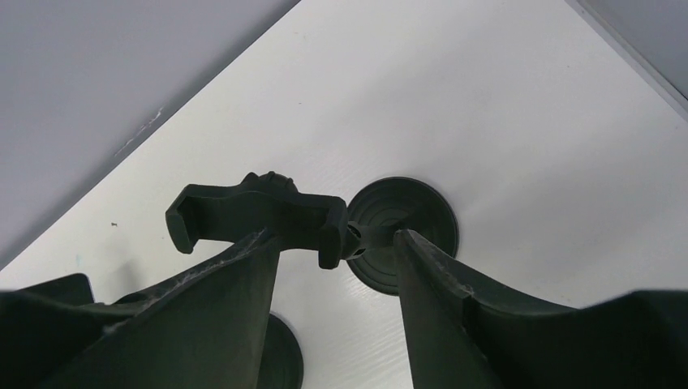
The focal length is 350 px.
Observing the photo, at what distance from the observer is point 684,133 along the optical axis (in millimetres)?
272

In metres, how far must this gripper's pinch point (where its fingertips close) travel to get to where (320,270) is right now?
0.225

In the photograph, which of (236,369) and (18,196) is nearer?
(236,369)

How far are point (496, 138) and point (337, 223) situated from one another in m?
0.233

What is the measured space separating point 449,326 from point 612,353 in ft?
0.142

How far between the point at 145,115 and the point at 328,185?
0.289m

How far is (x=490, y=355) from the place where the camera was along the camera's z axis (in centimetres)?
5.7

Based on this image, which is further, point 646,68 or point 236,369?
point 646,68

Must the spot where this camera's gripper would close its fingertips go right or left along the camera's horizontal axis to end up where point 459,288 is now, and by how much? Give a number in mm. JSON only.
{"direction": "right", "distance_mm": 30}

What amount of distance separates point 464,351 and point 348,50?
14.40 inches

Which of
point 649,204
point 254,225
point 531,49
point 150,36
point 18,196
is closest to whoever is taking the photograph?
point 254,225

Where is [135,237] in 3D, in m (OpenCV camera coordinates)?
(-0.276, 0.060, 0.465)

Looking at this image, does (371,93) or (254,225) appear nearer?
(254,225)

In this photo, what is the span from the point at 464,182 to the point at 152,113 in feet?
1.359

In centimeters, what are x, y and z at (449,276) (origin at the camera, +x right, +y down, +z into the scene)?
(2.8, 2.2, 9.1)

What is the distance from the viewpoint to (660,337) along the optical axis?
3.1 centimetres

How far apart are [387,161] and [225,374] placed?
28.7 centimetres

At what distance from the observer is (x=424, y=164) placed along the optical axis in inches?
13.37

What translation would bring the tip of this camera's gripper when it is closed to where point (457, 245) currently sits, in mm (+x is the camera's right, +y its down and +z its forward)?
(109, 30, 170)

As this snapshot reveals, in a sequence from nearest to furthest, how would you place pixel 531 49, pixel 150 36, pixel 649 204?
pixel 649 204 < pixel 531 49 < pixel 150 36

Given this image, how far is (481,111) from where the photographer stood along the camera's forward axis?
0.326 meters

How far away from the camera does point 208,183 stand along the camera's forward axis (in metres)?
0.430

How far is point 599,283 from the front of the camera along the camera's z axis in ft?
0.919

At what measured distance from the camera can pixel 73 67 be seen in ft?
1.197

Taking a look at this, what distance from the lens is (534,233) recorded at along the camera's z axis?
11.82 inches

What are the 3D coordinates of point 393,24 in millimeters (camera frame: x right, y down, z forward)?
(55, -177, 367)

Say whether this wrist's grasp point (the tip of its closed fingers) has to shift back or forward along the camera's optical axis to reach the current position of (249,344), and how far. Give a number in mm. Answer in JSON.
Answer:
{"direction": "back", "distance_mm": 42}
